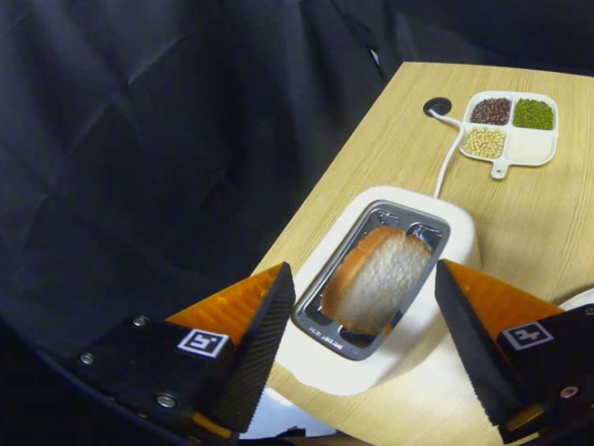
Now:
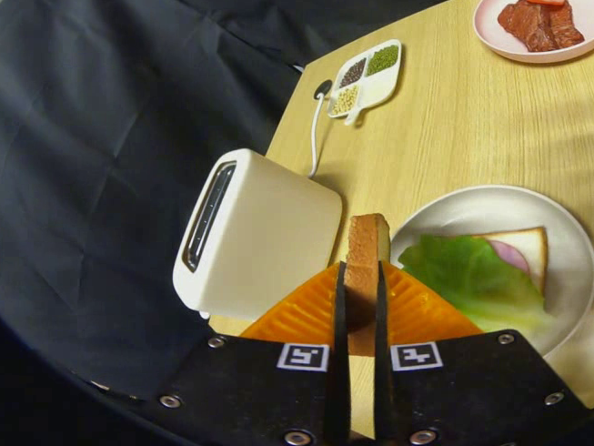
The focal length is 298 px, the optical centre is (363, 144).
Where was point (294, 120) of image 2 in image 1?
[389, 127]
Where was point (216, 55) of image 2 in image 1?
[295, 6]
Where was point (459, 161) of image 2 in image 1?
out of view
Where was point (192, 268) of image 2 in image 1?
[348, 360]
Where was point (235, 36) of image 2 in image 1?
out of view
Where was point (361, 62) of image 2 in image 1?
[501, 102]
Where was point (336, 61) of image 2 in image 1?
[454, 80]
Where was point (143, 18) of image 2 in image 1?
out of view
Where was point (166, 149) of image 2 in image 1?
[194, 96]
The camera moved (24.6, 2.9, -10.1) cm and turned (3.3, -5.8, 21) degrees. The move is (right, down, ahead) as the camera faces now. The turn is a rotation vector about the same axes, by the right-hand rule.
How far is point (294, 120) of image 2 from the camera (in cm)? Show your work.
In image 1: (389, 127)
Lens distortion: small
Corrected for the turn = (389, 127) rotated by (-3.3, 5.8, -21) degrees = (414, 130)
Shift in x = 414 − 294 = 120 px
Pixels from centre = 414 − 363 = 51 px
Depth = (focal length × move right − pixels from centre × move ahead) ÷ shift = (298 × 24.6 − 51 × (-10.1)) ÷ 120 = (7330.8 − (-515.1)) ÷ 120 = 7845.9 ÷ 120 = 65.4 cm
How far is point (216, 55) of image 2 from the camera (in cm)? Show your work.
In image 1: (295, 6)
Lens distortion: too large to triangulate
Depth by eye ≈ 86.8 cm
